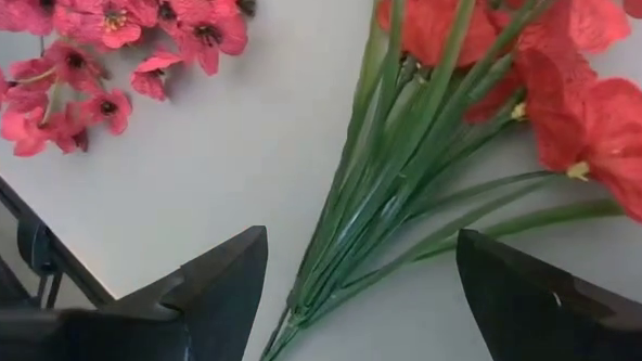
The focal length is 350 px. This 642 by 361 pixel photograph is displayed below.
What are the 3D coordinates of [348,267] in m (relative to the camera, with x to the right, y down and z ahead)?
(0.011, 0.033, 0.133)

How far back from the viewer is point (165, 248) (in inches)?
7.91

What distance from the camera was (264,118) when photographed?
0.163 metres

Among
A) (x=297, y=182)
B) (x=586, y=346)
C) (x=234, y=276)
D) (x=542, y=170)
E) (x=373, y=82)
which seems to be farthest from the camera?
(x=297, y=182)

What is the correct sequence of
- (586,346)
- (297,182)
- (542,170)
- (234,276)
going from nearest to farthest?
1. (586,346)
2. (234,276)
3. (542,170)
4. (297,182)

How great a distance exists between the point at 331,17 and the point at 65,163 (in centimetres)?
21.1

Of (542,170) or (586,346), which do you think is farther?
(542,170)

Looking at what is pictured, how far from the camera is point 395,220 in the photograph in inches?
4.78

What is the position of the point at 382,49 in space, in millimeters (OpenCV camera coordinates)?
(23, -49, 131)

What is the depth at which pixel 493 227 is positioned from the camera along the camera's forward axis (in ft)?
0.384

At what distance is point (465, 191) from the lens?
4.67 inches

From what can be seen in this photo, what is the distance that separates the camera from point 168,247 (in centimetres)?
19.9

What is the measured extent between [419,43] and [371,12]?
44mm

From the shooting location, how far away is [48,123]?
0.675 feet

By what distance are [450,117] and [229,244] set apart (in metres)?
0.070

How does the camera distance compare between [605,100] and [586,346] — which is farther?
[605,100]

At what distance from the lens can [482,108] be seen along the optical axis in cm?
9.6

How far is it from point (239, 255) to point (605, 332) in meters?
0.071

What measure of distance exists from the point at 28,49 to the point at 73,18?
0.132m

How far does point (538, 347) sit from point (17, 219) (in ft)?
1.136

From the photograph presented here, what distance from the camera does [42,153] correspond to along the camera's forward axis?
0.835ft

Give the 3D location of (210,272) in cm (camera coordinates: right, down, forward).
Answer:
(-2.3, 1.9, 7.3)

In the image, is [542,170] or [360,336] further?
[360,336]
